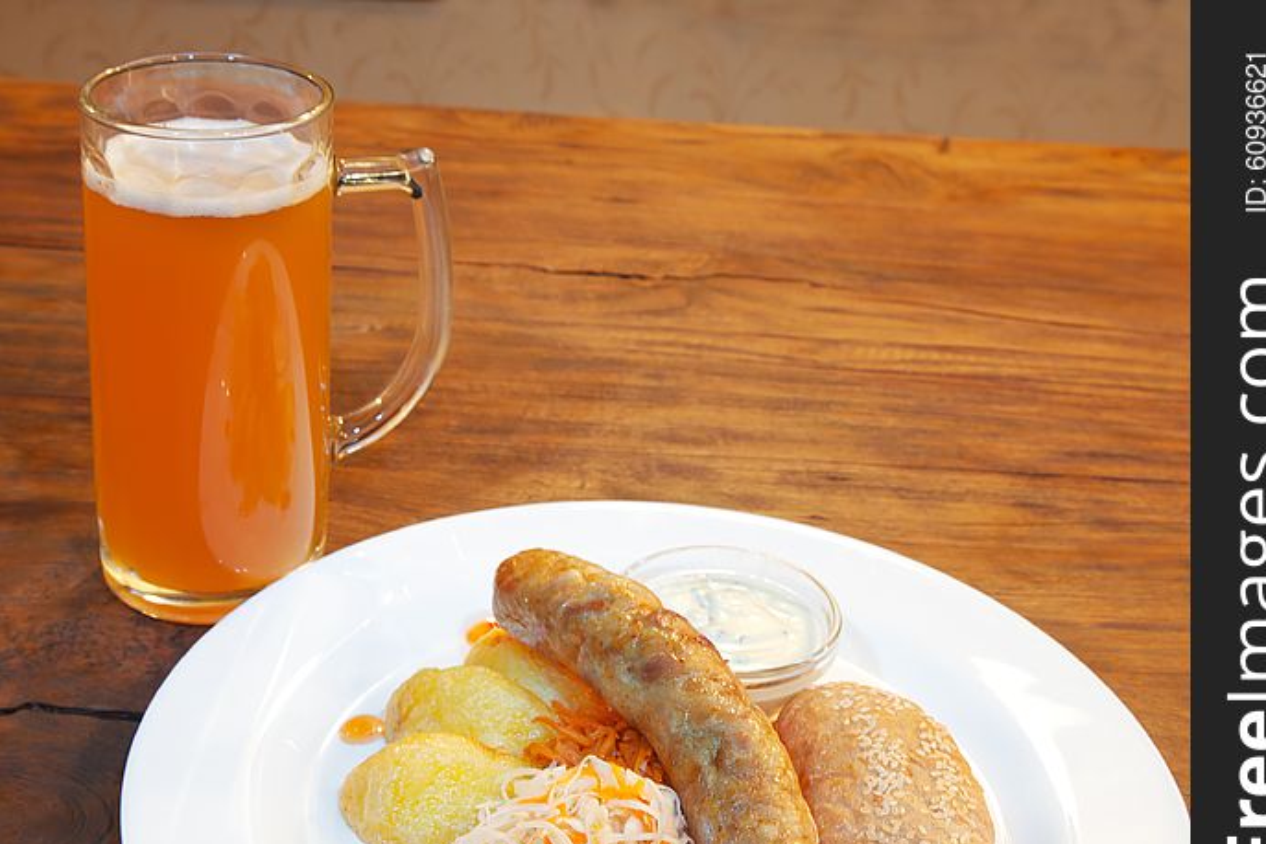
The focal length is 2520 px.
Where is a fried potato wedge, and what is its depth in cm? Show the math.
Pixel: (422, 793)
Edges: (347, 820), (516, 758)
Size in the image = √((516 - 347)² + (820 - 758)²) = 180 px
Physical size ≈ 4.9 cm
Depth = focal length · physical size / size in the image = 2520 · 4.9 / 180 = 68.6 cm
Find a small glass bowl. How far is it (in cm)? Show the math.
Pixel: (773, 592)
Edges: (653, 553), (830, 664)
Size in the image = √((830 - 653)² + (664 - 553)²) = 209 px
Physical size ≈ 6.4 cm
Depth = focal length · physical size / size in the image = 2520 · 6.4 / 209 = 77.2 cm
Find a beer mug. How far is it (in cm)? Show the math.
Pixel: (229, 319)
Edges: (212, 618), (234, 54)
Size in the image = √((234 - 212)² + (618 - 54)²) = 564 px
Physical size ≈ 16.8 cm
Depth = focal length · physical size / size in the image = 2520 · 16.8 / 564 = 75.1 cm
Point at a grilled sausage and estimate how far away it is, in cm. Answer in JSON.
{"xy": [695, 763], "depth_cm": 67.0}
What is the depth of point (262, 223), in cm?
72.7
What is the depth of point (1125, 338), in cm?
100.3
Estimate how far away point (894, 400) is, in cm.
94.3
